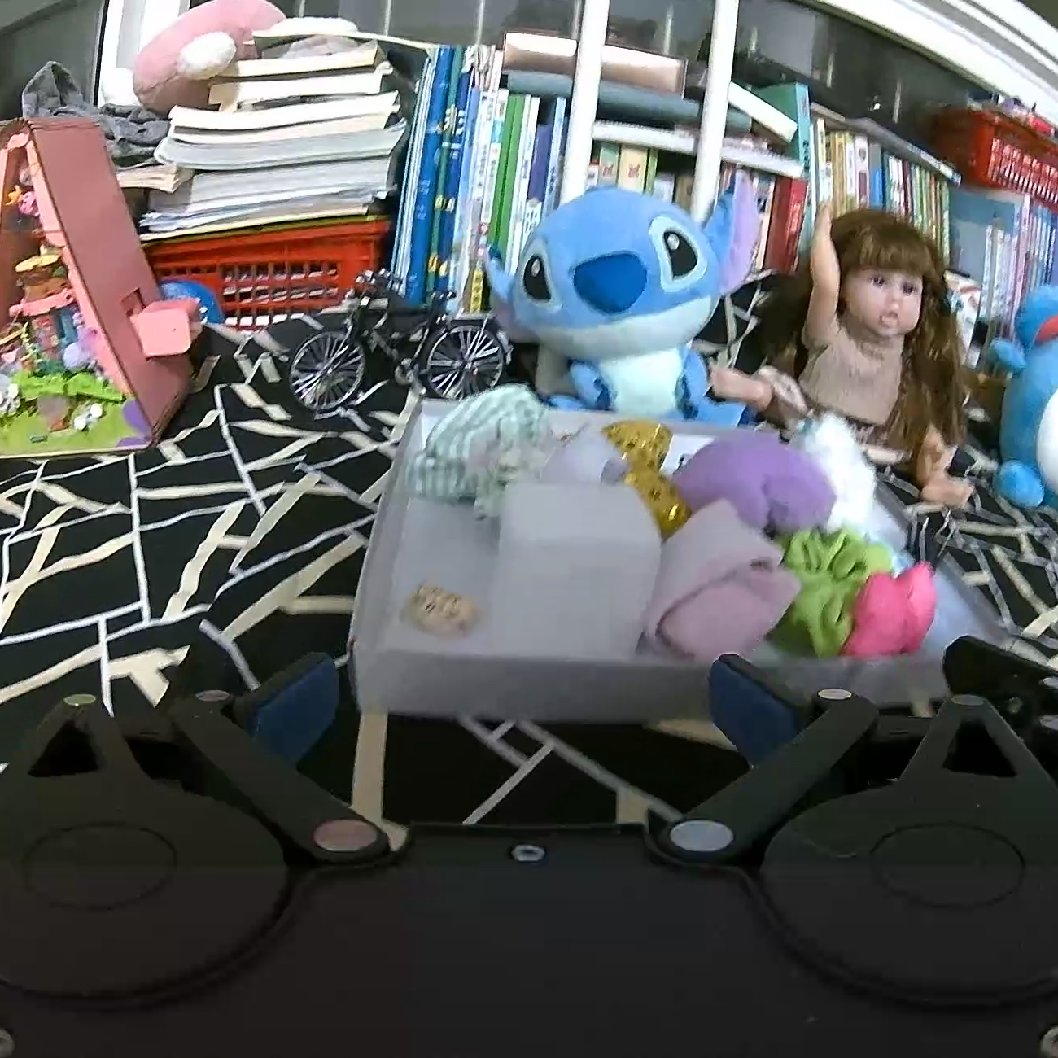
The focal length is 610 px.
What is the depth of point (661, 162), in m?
0.48
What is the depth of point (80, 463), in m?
0.34
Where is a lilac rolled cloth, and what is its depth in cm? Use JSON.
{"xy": [717, 587], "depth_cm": 22.8}
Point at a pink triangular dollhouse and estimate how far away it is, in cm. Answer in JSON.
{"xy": [59, 302], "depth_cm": 31.1}
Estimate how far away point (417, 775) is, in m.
0.19
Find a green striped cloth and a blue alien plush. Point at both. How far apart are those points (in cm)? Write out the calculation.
Green striped cloth: at (474, 447), depth ~ 32.0 cm
Blue alien plush: at (612, 302), depth ~ 37.8 cm
Gap across the image ~ 13.2 cm
Depth gap = 37.8 - 32.0 = 5.8 cm
Total distance = sqrt(gap across the image**2 + depth gap**2) = sqrt(13.2**2 + 5.8**2) = 14.4 cm
